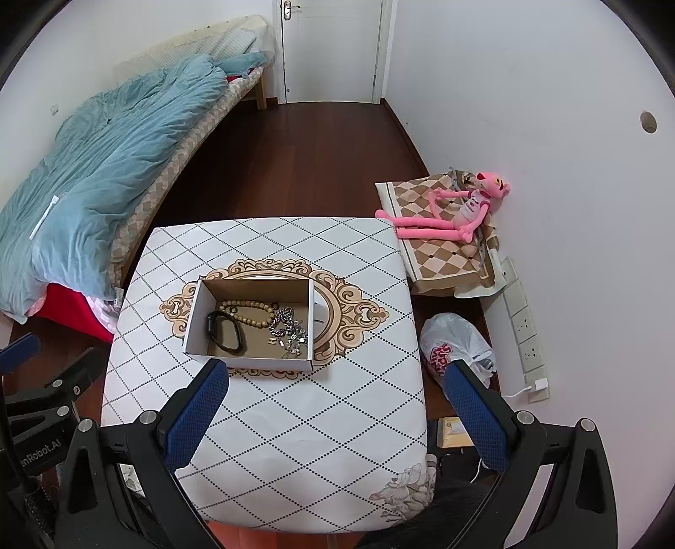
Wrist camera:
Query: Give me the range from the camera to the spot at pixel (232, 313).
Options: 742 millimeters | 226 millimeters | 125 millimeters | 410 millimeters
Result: 410 millimeters
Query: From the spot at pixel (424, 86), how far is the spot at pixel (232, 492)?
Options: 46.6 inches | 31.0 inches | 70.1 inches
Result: 70.1 inches
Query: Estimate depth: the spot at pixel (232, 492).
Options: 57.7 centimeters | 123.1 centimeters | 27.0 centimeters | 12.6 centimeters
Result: 27.0 centimeters
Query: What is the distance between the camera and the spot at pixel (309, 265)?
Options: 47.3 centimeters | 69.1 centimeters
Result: 47.3 centimeters
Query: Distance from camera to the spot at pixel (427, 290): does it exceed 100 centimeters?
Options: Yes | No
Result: No
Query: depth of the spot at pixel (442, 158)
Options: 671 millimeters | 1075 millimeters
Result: 1075 millimeters
